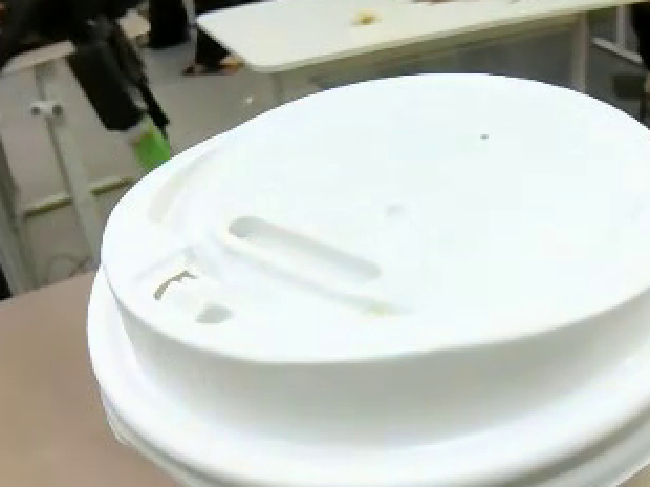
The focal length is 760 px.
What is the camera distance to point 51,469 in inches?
25.57

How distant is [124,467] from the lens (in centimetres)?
64.1

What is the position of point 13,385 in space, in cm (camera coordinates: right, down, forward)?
(-33.2, 14.8, 75.7)

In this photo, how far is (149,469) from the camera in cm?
63.6

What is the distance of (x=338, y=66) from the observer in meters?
1.586

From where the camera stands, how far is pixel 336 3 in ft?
6.334

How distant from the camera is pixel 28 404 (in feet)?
2.394

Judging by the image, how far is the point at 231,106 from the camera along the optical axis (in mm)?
3758

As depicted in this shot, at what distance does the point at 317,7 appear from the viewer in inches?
75.76

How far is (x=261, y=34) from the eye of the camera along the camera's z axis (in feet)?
5.769
